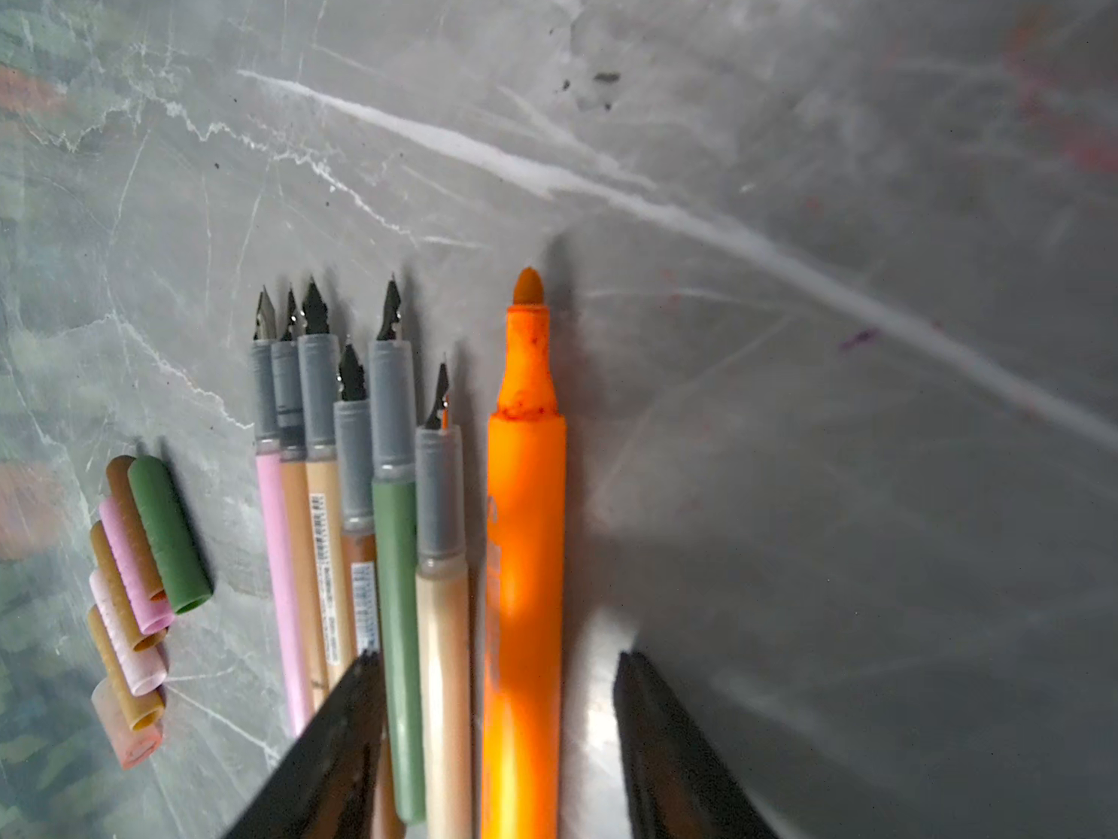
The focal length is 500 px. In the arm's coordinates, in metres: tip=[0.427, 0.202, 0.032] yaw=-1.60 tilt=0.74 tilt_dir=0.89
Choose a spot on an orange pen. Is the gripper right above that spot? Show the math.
Orange pen: at (525, 551)
Going straight down, the gripper lands at: (500, 671)
Gap right in the picture ≈ 0.005 m
Gap up in the picture ≈ 0.022 m
Picture right, in the arm's axes = (cos(yaw), sin(yaw)) = (cos(-1.60), sin(-1.60)) = (-0.029, -1.000)
Picture up, in the arm's axes = (-sin(yaw), cos(yaw)) = (1.000, -0.029)
Move = gap right × picture right + gap up × picture up = 0.005 × (-0.029, -1.000) + 0.022 × (1.000, -0.029) = (0.022, -0.006) m
Goal = tip + move = (0.427, 0.202) + (0.022, -0.006) = (0.449, 0.196) m
Distance to move = √(0.022² + (-0.006)²) = 0.023 m
Lined up (within 0.02 m)? 0.023 ≥ 0.02, so no
